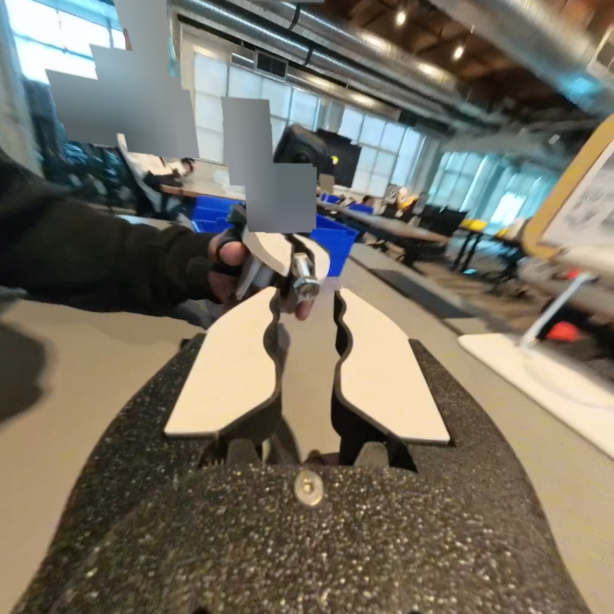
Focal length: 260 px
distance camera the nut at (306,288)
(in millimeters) 144 mm
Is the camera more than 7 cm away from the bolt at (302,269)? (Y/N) Y
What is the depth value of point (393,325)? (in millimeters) 98 mm
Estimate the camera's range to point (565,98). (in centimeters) 430.8 cm
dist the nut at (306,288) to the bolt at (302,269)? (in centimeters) 1.5 cm
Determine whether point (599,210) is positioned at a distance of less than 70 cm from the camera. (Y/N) Y
